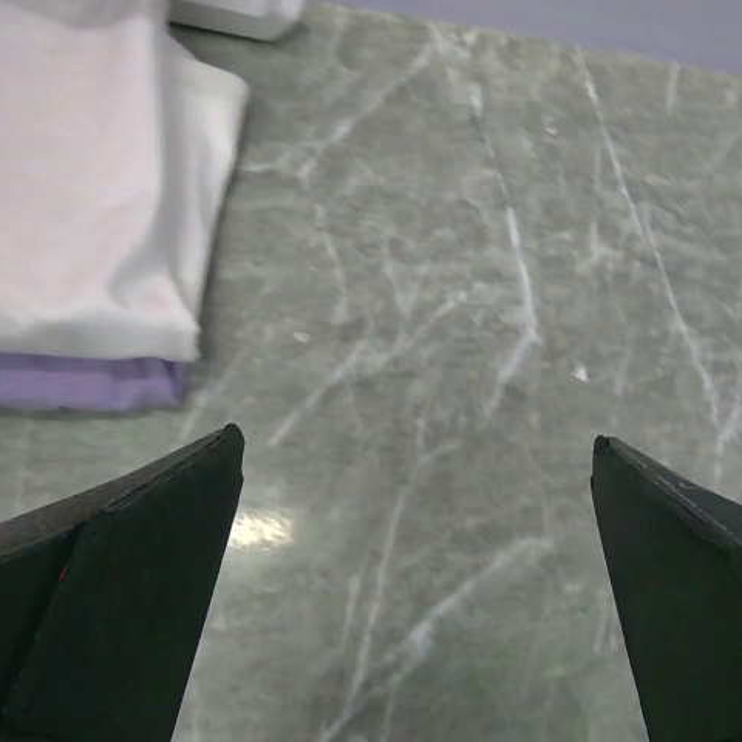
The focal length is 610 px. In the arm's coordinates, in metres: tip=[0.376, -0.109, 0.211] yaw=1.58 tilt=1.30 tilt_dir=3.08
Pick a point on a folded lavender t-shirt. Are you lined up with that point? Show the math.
Folded lavender t-shirt: at (56, 382)
Where the gripper would land, going straight down: (343, 546)
Error right in the image ≈ -0.148 m
Error up in the image ≈ 0.067 m
Image right, in the arm's axes = (cos(yaw), sin(yaw)) = (cos(1.58), sin(1.58)) = (-0.009, 1.000)
Image up, in the arm's axes = (-sin(yaw), cos(yaw)) = (-1.000, -0.009)
Move = error right · image right + error up · image up = -0.148 · (-0.009, 1.000) + 0.067 · (-1.000, -0.009) = (-0.066, -0.149) m
New position = tip + move = (0.376, -0.109) + (-0.066, -0.149) = (0.310, -0.258) m
Length of the move = √((-0.066)² + (-0.149)²) = 0.163 m
Lined up (within 0.02 m)? 0.163 ≥ 0.02, so no
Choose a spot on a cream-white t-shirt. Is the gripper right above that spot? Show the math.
Cream-white t-shirt: at (56, 172)
Where the gripper would land, going straight down: (343, 546)
Error right in the image ≈ -0.153 m
Error up in the image ≈ 0.152 m
Image right, in the arm's axes = (cos(yaw), sin(yaw)) = (cos(1.58), sin(1.58)) = (-0.009, 1.000)
Image up, in the arm's axes = (-sin(yaw), cos(yaw)) = (-1.000, -0.009)
Move = error right · image right + error up · image up = -0.153 · (-0.009, 1.000) + 0.152 · (-1.000, -0.009) = (-0.151, -0.154) m
New position = tip + move = (0.376, -0.109) + (-0.151, -0.154) = (0.225, -0.263) m
Length of the move = √((-0.151)² + (-0.154)²) = 0.216 m
Lined up (within 0.02 m)? 0.216 ≥ 0.02, so no
